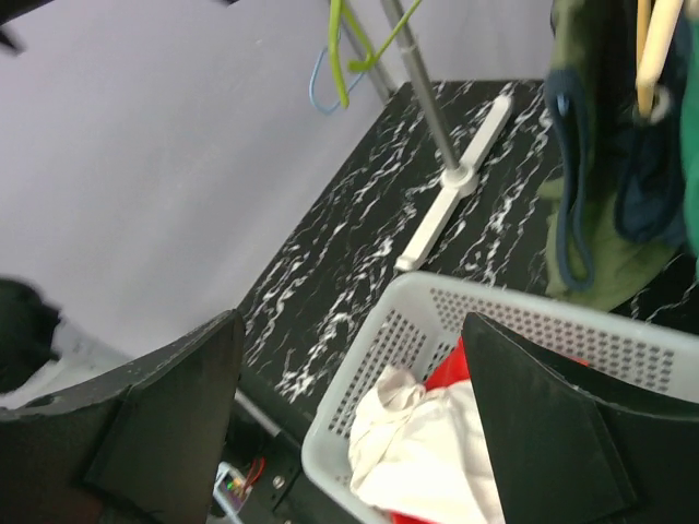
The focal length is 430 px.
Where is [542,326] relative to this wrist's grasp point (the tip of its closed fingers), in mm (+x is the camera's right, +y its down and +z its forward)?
(197, 43, 292)

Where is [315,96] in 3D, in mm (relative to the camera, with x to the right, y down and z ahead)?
(-82, -360, 901)

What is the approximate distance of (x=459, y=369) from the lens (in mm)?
493

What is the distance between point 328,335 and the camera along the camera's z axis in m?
0.683

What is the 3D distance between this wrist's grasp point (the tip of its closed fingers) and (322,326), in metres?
0.556

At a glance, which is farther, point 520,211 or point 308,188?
point 308,188

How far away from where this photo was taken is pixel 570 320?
0.410 meters

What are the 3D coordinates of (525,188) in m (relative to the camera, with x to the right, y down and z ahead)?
(0.261, -0.119, 0.647)

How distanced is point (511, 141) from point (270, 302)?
0.509 meters

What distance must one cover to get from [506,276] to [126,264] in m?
0.624

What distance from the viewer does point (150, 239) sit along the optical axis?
75.4 centimetres

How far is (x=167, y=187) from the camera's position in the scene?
0.749m

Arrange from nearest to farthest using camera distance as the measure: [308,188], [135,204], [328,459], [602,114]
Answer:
[602,114]
[328,459]
[135,204]
[308,188]

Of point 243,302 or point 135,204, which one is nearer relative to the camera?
point 135,204

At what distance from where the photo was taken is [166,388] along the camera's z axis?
0.299ft

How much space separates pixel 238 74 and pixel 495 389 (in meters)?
0.806

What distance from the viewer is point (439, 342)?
57.1 centimetres

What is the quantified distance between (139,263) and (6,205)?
20.7 cm

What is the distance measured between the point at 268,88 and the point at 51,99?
0.361 metres

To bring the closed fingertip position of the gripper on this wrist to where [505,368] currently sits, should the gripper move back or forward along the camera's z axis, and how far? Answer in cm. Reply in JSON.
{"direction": "back", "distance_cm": 4.2}

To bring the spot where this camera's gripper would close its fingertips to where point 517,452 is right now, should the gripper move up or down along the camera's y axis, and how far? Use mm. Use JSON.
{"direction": "down", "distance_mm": 24}

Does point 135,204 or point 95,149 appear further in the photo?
point 135,204

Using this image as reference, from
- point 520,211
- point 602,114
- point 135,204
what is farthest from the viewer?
point 135,204

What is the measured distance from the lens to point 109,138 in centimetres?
66.6

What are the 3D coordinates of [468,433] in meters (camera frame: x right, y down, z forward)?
(0.103, 0.152, 0.386)

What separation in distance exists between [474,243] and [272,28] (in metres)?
0.552

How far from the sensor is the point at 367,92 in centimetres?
99.1
